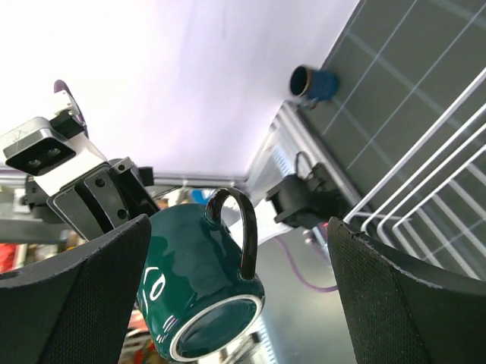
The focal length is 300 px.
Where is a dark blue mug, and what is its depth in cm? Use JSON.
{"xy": [314, 85], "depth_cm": 57.2}
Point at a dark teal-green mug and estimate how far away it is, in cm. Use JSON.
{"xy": [201, 293], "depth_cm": 17.4}
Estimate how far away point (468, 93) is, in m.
0.30
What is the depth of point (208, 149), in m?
0.81
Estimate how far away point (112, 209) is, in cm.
25.0
